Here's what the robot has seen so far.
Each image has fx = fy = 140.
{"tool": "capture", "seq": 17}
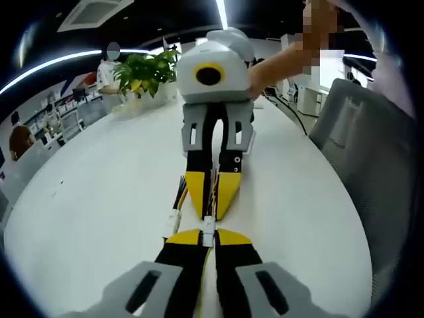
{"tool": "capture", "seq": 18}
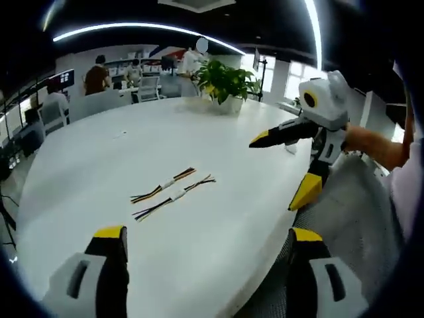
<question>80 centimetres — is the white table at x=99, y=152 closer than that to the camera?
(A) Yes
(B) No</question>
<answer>A</answer>
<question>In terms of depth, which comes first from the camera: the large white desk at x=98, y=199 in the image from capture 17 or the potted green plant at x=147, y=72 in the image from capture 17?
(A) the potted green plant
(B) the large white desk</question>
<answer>B</answer>
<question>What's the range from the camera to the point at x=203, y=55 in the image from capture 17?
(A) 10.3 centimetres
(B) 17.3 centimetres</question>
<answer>A</answer>
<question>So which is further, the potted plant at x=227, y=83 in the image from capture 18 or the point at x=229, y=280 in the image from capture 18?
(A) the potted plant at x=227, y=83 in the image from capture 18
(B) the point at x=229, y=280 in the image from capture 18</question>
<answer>A</answer>
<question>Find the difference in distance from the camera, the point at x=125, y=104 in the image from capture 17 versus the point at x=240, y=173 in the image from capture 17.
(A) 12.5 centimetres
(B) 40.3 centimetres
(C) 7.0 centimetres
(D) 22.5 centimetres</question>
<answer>B</answer>
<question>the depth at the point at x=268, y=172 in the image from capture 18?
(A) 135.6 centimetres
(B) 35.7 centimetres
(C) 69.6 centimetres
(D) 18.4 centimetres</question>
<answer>B</answer>
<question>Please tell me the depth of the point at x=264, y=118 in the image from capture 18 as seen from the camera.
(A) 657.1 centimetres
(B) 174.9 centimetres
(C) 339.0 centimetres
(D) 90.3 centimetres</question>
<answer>D</answer>
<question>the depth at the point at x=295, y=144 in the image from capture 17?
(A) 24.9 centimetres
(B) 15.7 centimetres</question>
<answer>A</answer>
